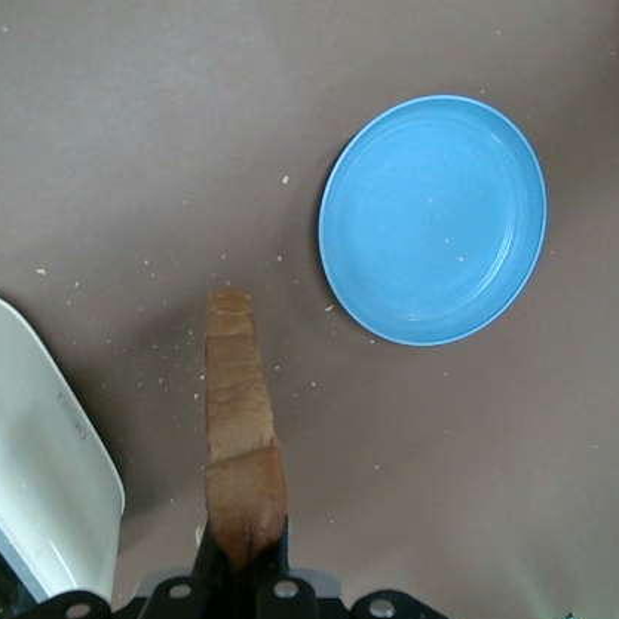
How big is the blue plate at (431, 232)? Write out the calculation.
Real span ≈ 19.7 cm
Edges: (432, 97), (432, 343)
Span in the image = 343 - 97 = 246 px
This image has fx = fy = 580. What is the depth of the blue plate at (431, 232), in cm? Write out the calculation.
Depth = focal length * real span / span in the image = 580 * 19.7 / 246 = 46.4 cm
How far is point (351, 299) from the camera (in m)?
0.469
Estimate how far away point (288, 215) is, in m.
0.455
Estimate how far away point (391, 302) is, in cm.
48.6
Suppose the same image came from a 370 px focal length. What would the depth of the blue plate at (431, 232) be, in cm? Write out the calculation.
Depth = focal length * real span / span in the image = 370 * 19.7 / 246 = 29.6 cm
